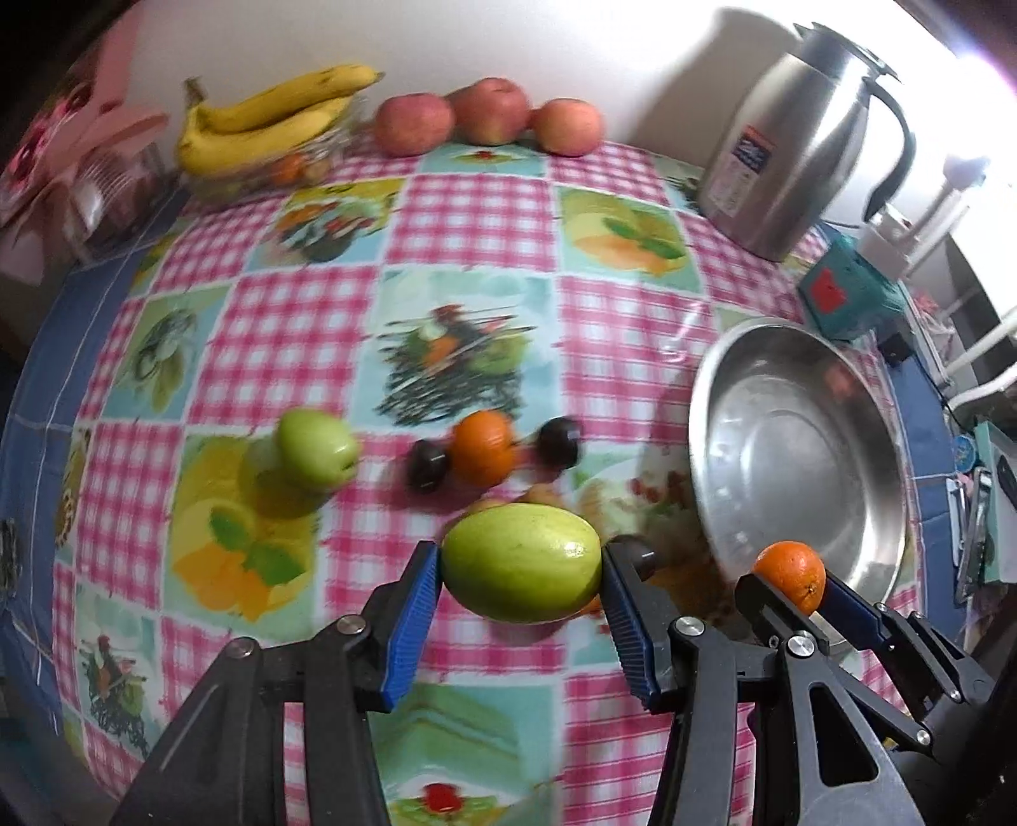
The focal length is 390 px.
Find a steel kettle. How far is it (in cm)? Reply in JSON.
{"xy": [775, 202], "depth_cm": 24.7}
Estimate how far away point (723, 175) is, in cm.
26.5
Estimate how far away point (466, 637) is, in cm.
17.6
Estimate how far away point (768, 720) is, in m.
0.06
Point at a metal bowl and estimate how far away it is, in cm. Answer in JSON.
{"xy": [792, 451], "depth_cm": 23.3}
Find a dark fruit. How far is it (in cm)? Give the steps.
Location: (559, 440)
Endpoints: (556, 469), (560, 417)
Apparent span = √((560 − 556)² + (469 − 417)²) = 52 px
True span ≈ 2.7 cm
Distance from the camera = focal length × true span ÷ apparent span = 390 × 2.7 ÷ 52 = 20.2 cm
